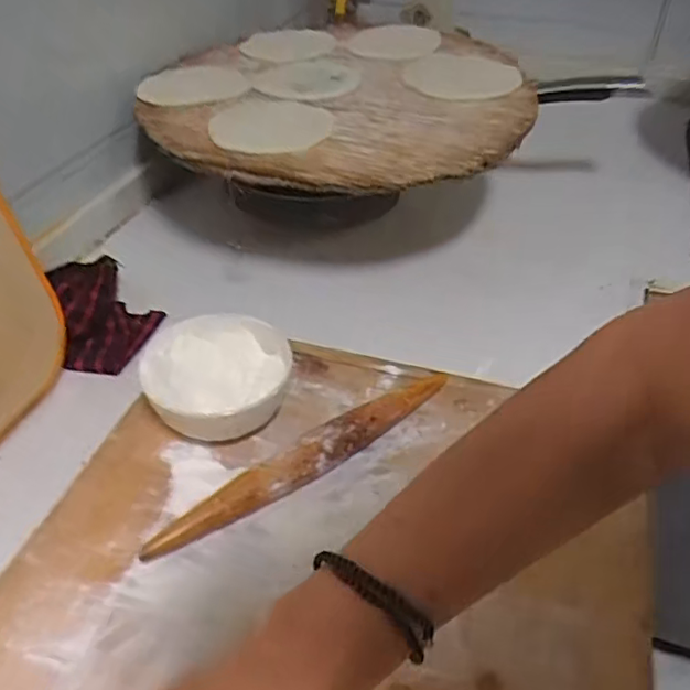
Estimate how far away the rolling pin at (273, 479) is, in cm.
48.2
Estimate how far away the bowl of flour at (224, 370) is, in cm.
52.2
